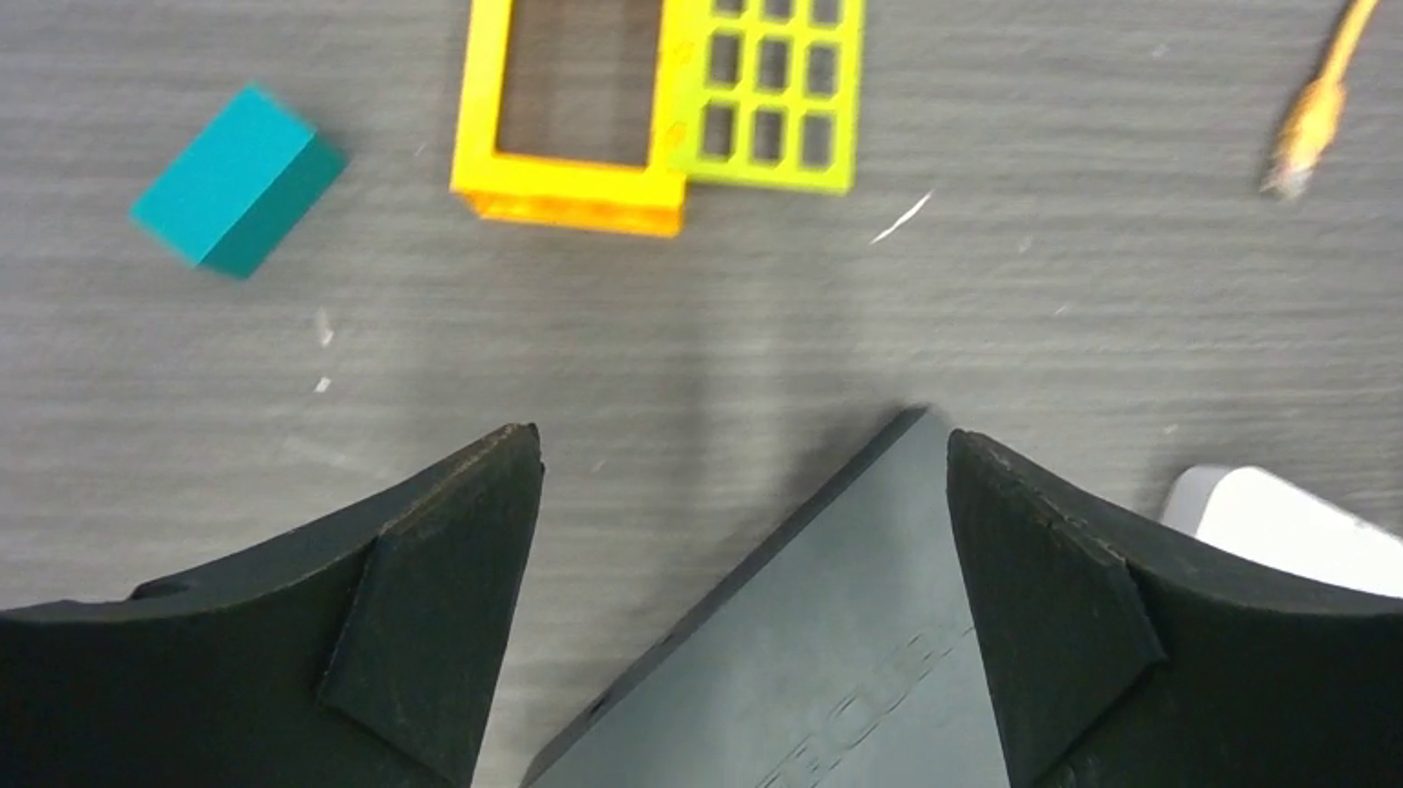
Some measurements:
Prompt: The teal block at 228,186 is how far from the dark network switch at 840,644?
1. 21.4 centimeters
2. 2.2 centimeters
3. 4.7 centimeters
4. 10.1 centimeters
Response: 1

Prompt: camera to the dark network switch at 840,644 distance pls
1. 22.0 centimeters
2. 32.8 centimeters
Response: 1

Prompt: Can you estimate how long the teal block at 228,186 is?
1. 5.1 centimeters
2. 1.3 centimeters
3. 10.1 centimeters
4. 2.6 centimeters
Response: 1

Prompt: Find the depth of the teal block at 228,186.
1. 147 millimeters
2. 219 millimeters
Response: 2

